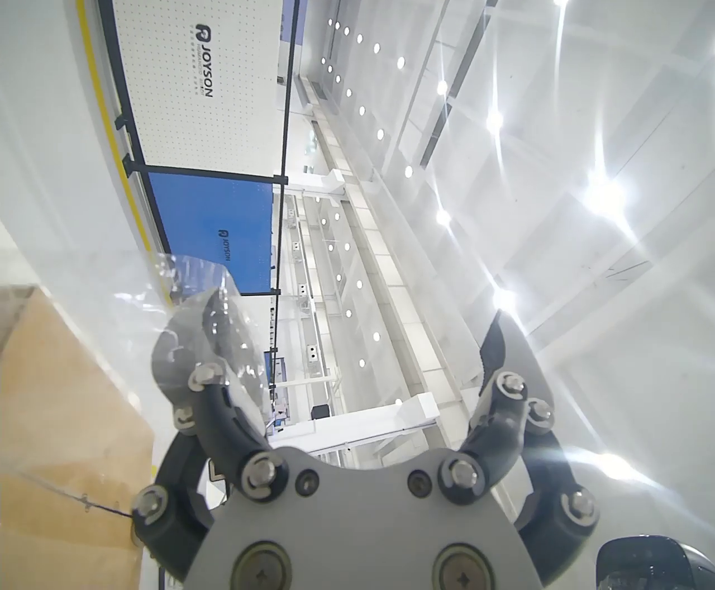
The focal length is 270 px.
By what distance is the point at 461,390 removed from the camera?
546.6 centimetres

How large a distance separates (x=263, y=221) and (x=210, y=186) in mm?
512

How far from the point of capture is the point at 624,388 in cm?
324.8

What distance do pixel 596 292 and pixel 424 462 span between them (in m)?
4.66

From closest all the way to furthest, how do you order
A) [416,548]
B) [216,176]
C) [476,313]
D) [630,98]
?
[416,548], [216,176], [630,98], [476,313]

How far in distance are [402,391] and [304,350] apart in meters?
2.68

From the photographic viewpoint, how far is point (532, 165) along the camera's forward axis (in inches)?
158.25

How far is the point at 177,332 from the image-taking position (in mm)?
83

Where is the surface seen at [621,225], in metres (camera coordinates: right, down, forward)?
(3.214, -0.872, 3.163)

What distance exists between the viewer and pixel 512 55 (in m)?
3.98

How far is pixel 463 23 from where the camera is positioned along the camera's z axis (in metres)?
4.52

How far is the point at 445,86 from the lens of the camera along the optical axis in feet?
16.66

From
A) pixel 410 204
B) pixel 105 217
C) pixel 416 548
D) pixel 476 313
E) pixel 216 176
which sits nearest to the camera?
pixel 416 548

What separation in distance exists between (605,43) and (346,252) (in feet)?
21.42

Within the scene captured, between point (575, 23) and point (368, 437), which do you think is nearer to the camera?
point (575, 23)

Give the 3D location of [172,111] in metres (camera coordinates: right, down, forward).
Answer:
(-1.311, -1.238, 1.706)

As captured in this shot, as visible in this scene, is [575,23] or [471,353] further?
[471,353]

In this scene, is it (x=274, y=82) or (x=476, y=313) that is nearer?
(x=274, y=82)

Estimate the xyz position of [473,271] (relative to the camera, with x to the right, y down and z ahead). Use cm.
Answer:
(204.5, -44.6, 504.8)

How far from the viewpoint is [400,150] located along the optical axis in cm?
646.4

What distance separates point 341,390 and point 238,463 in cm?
750.5

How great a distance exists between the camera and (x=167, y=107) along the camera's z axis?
1.68 m

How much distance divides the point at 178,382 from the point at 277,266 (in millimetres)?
3082
